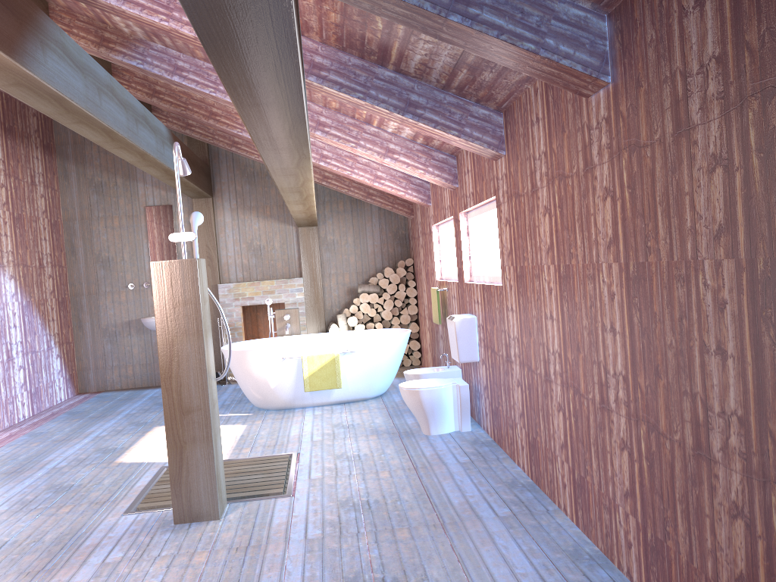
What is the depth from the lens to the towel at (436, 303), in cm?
675.1
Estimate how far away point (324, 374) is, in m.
6.525
